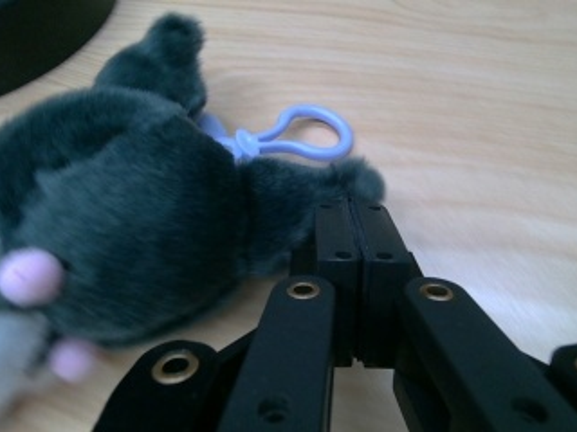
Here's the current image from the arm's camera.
farther from lens, the spot at (255, 40) or the spot at (98, 359)	the spot at (255, 40)
the spot at (98, 359) distance from the spot at (85, 267)	3.6 centimetres
the spot at (74, 130) observed depth	9.1 centimetres
the spot at (54, 184) distance from lens	8.8 centimetres
the spot at (54, 184) ↔ the spot at (35, 249) distance	1.4 centimetres
distance the spot at (255, 40) to the spot at (74, 130)	11.1 centimetres
depth reading for the spot at (65, 141)	9.0 centimetres
depth at the spot at (85, 267)	8.8 centimetres
